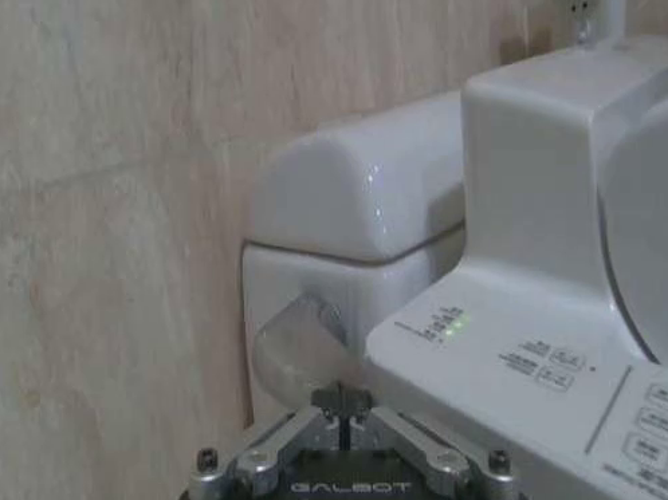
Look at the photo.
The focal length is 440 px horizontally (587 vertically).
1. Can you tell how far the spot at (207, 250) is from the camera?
363 mm
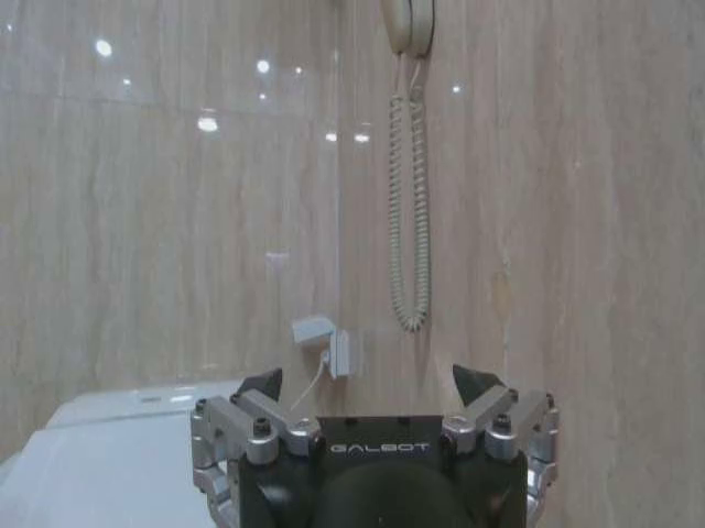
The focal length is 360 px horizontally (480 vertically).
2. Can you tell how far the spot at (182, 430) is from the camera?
648 mm
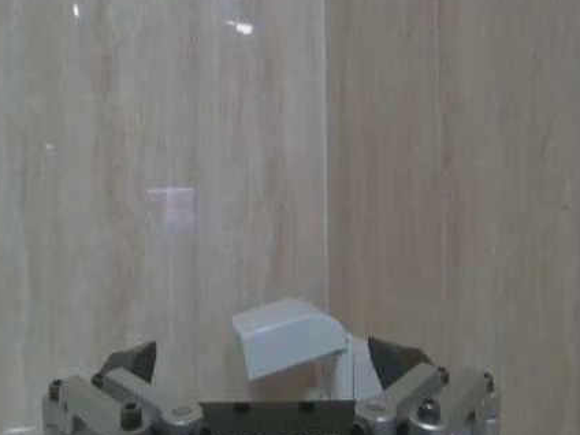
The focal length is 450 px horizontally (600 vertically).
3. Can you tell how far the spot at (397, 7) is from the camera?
462 mm
